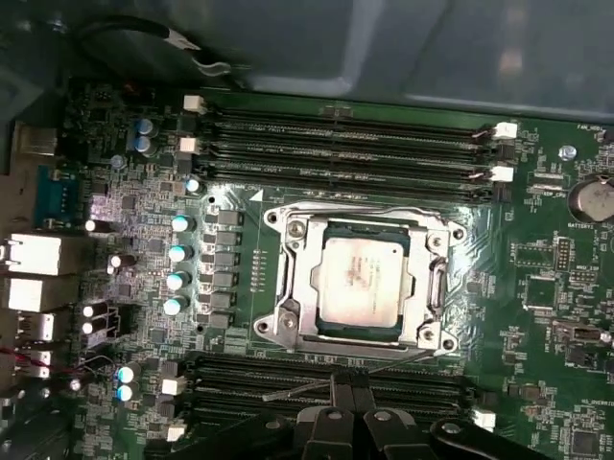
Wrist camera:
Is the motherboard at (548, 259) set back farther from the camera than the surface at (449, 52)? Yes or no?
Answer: yes
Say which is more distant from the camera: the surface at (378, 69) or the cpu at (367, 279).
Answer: cpu at (367, 279)
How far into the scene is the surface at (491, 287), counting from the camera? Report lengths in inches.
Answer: 7.6
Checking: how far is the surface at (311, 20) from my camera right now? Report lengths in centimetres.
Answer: 13.6
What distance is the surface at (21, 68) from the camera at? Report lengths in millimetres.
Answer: 135
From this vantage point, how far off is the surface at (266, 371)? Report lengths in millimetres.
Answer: 191
